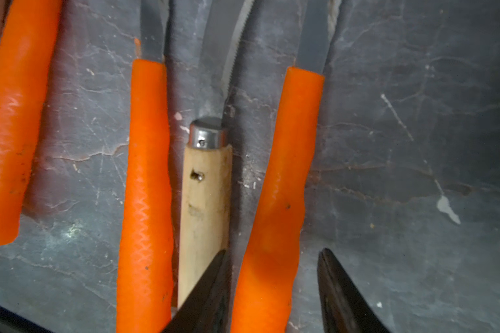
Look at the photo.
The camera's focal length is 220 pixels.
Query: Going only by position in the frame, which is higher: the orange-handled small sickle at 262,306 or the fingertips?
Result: The fingertips
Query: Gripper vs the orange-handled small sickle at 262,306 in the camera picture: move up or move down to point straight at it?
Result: Down
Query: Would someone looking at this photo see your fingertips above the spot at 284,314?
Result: Yes
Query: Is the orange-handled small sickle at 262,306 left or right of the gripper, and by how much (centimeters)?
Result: 0.7 cm to the left
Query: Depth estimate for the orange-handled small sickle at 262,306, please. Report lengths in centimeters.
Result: About 10.5 cm
